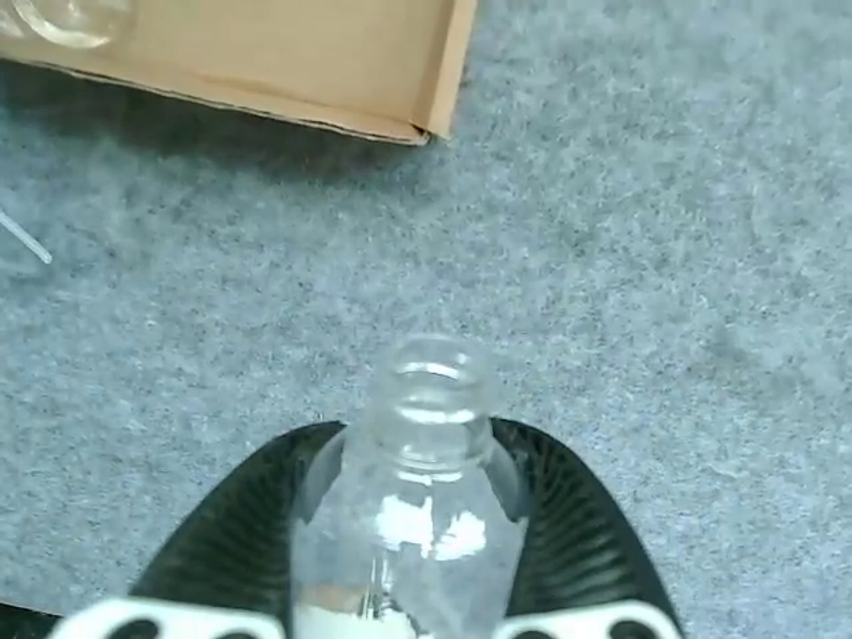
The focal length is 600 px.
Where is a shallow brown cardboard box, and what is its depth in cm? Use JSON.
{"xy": [362, 67], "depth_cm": 18.7}
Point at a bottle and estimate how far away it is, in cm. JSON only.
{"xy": [67, 23], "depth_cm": 18.3}
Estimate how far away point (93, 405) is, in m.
0.23
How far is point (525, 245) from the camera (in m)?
0.21
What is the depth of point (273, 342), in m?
0.22
